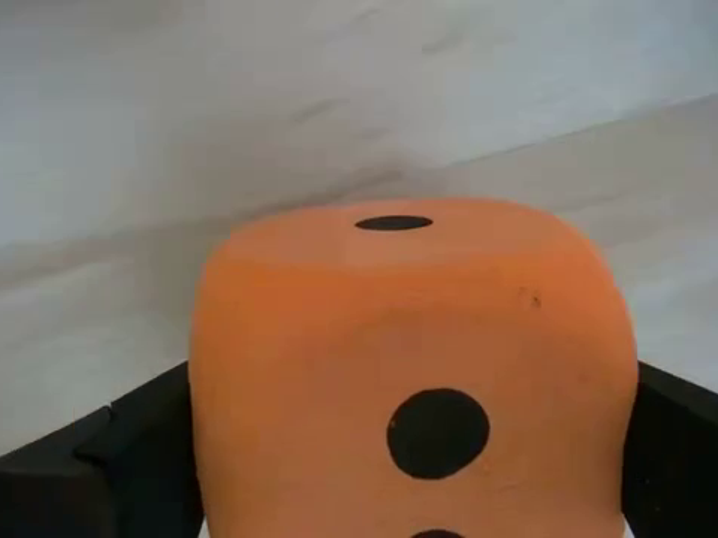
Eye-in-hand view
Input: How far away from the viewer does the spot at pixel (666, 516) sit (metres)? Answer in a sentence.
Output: The range from the camera to the spot at pixel (666, 516) is 0.076 m.
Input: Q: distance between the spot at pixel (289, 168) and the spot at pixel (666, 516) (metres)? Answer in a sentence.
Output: The spot at pixel (289, 168) and the spot at pixel (666, 516) sit about 0.125 m from each other.
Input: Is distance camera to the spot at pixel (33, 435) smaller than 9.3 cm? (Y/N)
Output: N
